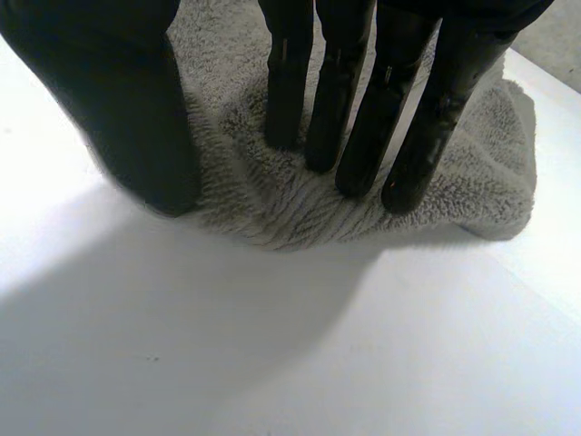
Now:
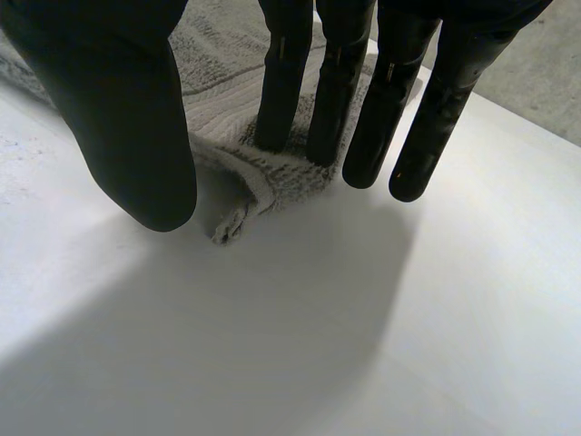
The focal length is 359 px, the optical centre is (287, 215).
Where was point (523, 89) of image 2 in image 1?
out of view
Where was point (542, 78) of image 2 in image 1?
out of view
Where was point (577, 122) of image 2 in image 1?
out of view
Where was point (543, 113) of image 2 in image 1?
out of view
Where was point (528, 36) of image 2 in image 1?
out of view
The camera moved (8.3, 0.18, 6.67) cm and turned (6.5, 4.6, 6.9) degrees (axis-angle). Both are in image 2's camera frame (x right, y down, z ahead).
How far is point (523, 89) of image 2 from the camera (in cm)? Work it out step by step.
Same point in image 1: out of view, so can't triangulate
Depth ≈ 50.9 cm
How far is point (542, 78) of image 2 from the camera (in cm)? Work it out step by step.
Same point in image 1: out of view, so can't triangulate
Depth ≈ 49.4 cm
